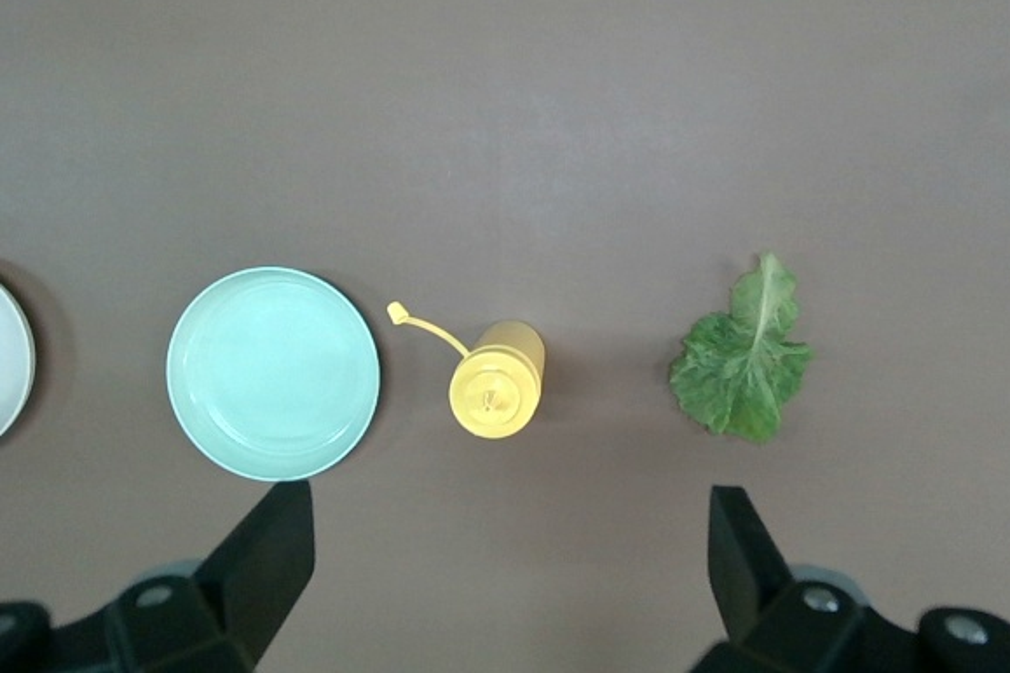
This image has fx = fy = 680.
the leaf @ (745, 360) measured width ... 0.104 m
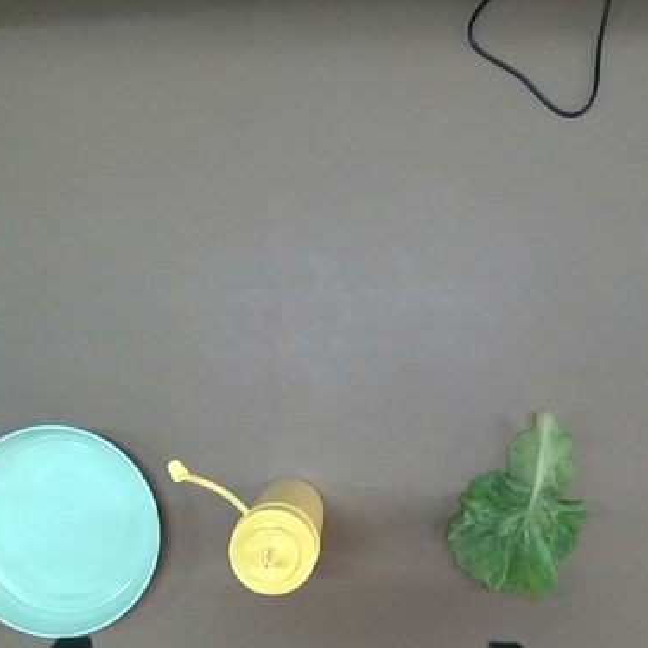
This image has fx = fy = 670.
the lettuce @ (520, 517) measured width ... 0.106 m
